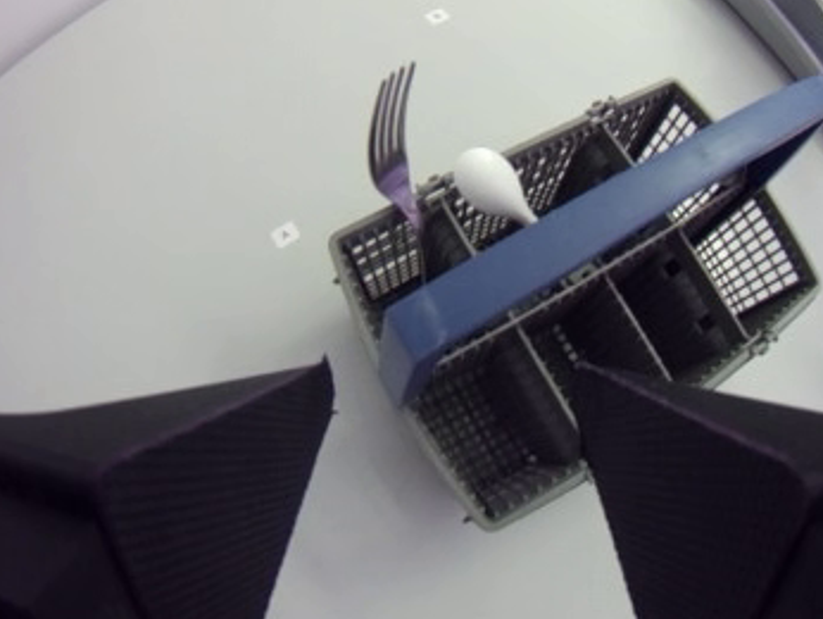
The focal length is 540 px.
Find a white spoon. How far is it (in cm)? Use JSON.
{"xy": [486, 179], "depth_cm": 24.9}
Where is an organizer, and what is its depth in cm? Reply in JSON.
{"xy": [676, 303], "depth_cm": 26.9}
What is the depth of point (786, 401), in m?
0.334
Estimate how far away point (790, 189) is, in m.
0.401
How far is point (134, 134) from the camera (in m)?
0.398
